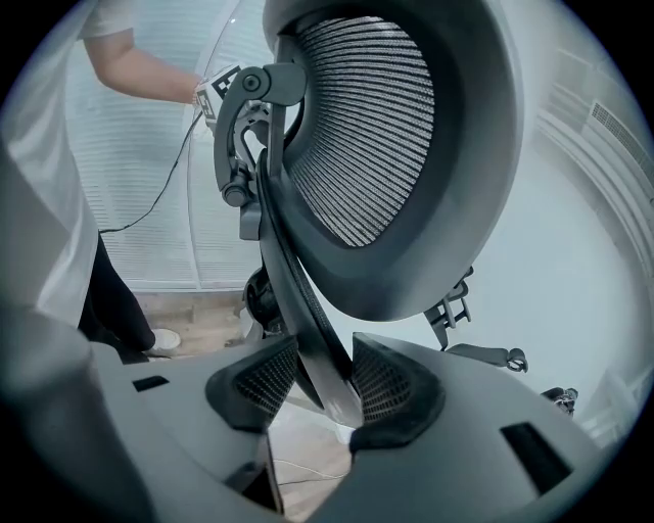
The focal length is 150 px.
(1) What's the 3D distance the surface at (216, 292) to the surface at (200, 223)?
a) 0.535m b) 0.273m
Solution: a) 0.535m
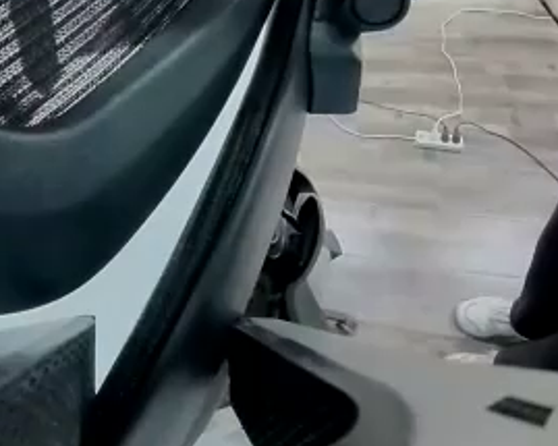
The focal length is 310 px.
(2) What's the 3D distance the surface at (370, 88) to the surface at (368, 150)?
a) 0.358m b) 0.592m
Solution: a) 0.358m
